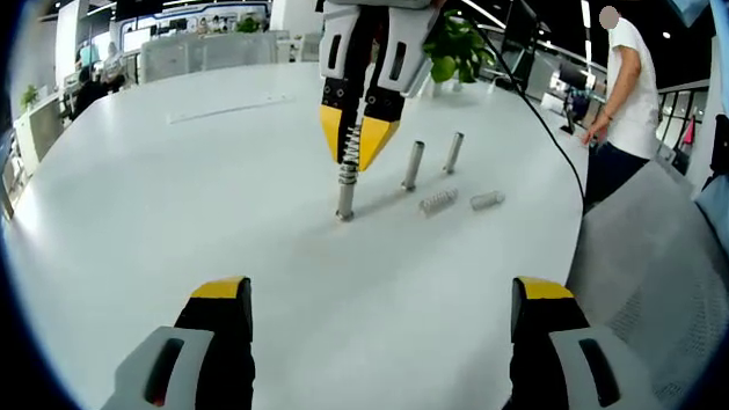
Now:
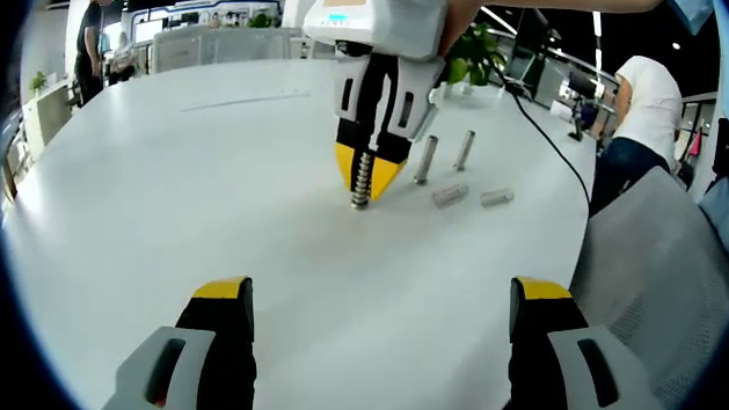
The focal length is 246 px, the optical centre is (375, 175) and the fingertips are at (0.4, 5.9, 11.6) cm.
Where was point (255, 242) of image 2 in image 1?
[249, 253]
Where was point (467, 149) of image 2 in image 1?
[456, 152]
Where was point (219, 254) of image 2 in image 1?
[214, 265]
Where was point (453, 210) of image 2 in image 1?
[444, 215]
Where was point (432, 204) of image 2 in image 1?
[422, 211]
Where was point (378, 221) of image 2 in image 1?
[370, 230]
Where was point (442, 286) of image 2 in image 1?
[433, 294]
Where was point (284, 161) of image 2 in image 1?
[274, 171]
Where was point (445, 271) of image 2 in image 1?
[436, 279]
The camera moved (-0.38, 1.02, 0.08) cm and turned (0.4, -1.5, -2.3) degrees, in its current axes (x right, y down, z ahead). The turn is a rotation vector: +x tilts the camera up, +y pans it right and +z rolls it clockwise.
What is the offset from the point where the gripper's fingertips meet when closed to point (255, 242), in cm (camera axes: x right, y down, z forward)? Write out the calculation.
In image 1: (249, 253)
Lens distortion: too large to triangulate
Depth by eye ≈ 17.3 cm
Right of the camera ≈ -9.5 cm
Down from the camera ≈ 5.3 cm
Offset = (right, down, depth) - fingertips = (-9.5, 5.3, 17.3) - (0.4, 5.9, 11.6) = (-9.9, -0.6, 5.7) cm
Between the fingers? no
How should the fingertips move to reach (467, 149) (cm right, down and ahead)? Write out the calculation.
In image 1: (456, 152)
Lens distortion: small
Corrected for the turn = (456, 152) rotated by (-0.4, 1.5, 2.3) degrees = (464, 157)
Shift in y = 157 - 149 = 8 px, too small to triangulate
Depth by eye ≈ 32.1 cm
Right of the camera ≈ 12.7 cm
Down from the camera ≈ -3.6 cm
Offset = (right, down, depth) - fingertips = (12.7, -3.6, 32.1) - (0.4, 5.9, 11.6) = (12.3, -9.5, 20.5) cm
Between the fingers? no
